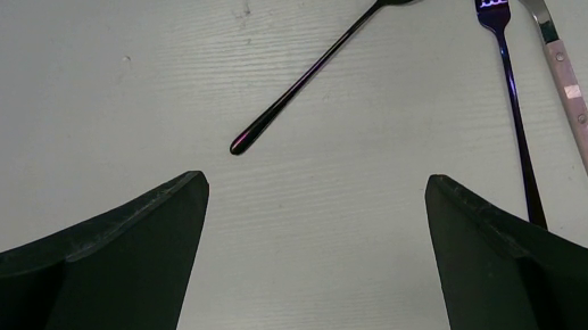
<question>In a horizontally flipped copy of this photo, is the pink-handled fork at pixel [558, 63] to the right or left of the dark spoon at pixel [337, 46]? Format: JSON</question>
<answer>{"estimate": "left"}</answer>
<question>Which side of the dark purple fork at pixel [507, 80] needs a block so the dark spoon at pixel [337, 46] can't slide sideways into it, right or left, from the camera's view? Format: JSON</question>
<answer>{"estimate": "left"}</answer>
